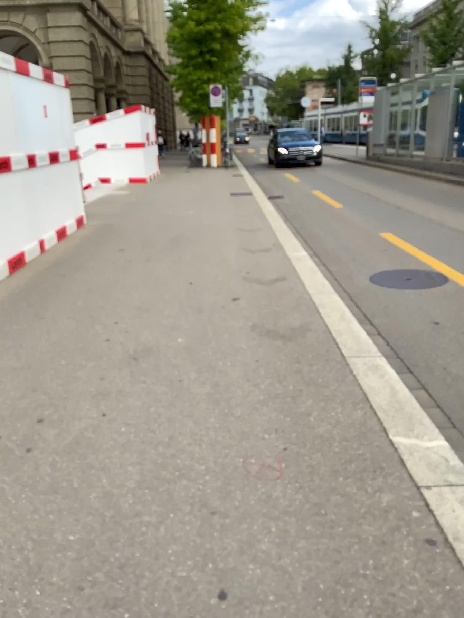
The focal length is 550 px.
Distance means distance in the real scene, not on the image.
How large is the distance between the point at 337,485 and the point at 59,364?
74.5 inches

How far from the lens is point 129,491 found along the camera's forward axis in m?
2.18

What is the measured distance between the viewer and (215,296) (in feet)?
15.2

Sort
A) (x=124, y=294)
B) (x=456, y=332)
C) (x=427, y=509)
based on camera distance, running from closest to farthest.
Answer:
(x=427, y=509) → (x=456, y=332) → (x=124, y=294)

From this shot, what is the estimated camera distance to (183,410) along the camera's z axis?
278 cm

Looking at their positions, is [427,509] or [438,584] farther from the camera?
[427,509]

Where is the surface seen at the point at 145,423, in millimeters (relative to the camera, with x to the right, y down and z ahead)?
(-419, 555, 2661)

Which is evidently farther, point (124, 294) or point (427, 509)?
point (124, 294)

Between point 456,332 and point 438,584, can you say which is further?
point 456,332

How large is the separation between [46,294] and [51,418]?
2321mm

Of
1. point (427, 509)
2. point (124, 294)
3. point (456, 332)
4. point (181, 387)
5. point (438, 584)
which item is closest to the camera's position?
point (438, 584)

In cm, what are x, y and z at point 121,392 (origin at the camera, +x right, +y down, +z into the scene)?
(-59, 45, 297)

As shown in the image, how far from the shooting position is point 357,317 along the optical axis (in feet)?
13.9

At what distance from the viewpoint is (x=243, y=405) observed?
2.84 metres

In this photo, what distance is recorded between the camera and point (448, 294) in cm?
481

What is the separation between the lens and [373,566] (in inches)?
71.0

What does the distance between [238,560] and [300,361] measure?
170 cm

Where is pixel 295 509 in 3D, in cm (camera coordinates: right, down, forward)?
(24, 76, 207)

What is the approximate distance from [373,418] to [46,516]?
1.56 metres

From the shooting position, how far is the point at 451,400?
3.05 metres

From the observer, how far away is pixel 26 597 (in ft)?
5.56

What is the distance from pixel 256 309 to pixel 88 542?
2.66 metres

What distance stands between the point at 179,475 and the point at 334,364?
144 centimetres
